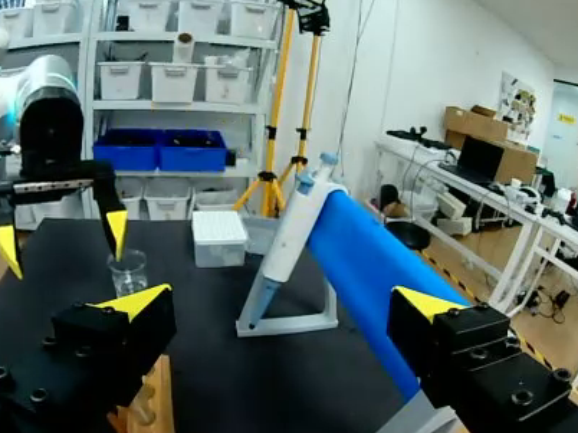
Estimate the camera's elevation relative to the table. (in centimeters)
36.6 cm
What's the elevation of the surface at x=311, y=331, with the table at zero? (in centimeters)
0.0 cm
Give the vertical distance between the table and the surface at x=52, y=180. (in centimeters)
26.8 cm
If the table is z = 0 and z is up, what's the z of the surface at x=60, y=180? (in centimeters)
26.7 cm
